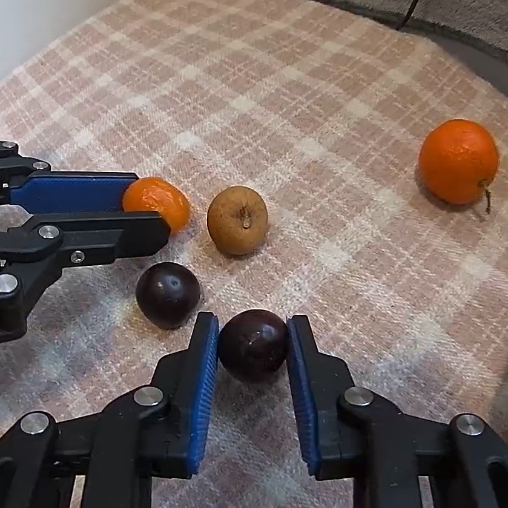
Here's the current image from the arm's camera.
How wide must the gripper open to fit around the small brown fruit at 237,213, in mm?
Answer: 24
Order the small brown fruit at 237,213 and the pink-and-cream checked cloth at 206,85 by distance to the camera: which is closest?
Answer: small brown fruit
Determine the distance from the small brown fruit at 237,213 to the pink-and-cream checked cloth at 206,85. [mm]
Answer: 106
